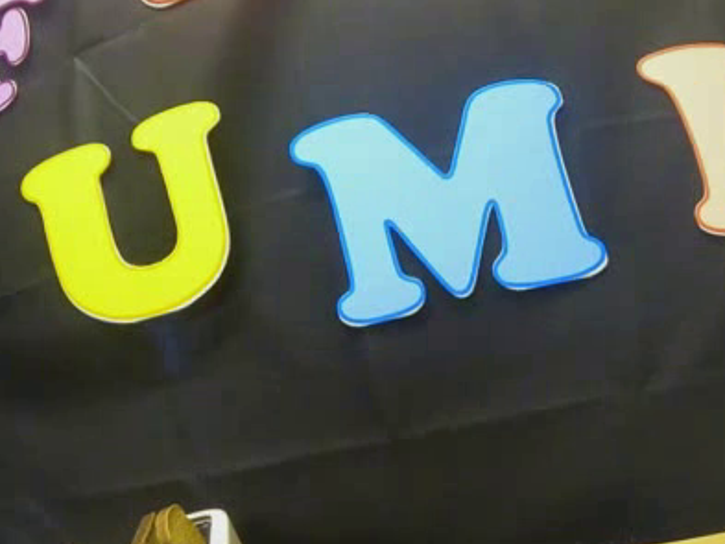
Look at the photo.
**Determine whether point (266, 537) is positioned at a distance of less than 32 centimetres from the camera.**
No.

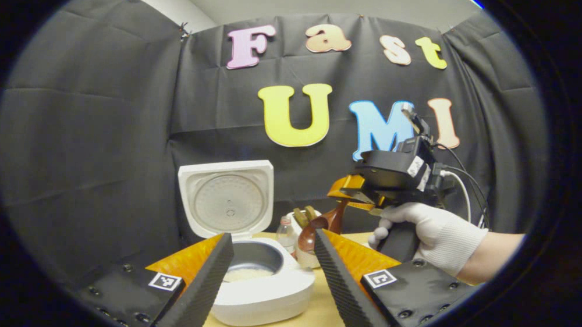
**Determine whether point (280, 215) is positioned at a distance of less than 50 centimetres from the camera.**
No.

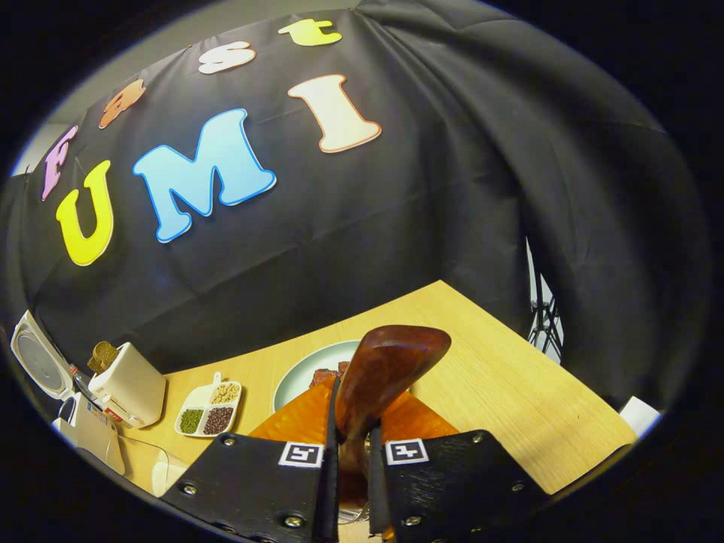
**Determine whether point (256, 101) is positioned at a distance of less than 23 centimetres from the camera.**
No.

